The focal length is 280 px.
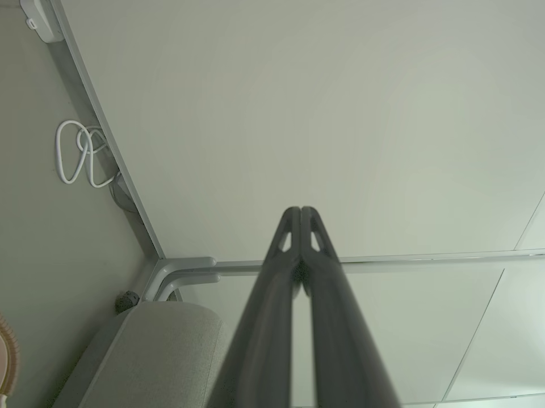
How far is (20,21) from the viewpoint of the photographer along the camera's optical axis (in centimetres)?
57.0

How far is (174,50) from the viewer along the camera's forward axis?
59.9cm

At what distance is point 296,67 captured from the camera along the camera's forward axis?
59.2 cm

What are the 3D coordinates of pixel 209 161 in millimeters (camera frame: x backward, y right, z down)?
(-746, -162, -111)

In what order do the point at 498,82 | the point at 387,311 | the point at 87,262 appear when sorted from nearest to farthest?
1. the point at 498,82
2. the point at 87,262
3. the point at 387,311

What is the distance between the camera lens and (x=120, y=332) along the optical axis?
0.666 meters

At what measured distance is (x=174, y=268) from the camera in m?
0.978

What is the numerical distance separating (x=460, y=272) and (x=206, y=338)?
78.8 cm

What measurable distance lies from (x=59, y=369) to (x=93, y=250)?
0.892ft

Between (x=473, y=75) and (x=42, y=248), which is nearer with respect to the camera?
(x=473, y=75)

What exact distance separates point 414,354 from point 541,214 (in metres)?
0.758

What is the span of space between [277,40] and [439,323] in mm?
1106

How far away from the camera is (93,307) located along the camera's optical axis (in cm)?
76.5

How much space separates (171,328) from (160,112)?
0.502 meters

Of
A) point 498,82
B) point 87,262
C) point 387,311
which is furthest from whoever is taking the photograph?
point 387,311

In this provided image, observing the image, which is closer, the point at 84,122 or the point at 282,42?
the point at 282,42

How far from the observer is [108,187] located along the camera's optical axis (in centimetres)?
83.2

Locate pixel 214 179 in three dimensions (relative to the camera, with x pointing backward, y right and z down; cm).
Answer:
(-77.8, -15.3, -6.7)

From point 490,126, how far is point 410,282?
21.42 inches

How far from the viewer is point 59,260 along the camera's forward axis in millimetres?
669

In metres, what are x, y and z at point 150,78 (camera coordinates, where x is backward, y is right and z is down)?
(-0.638, -0.268, -0.280)

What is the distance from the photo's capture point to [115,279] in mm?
848
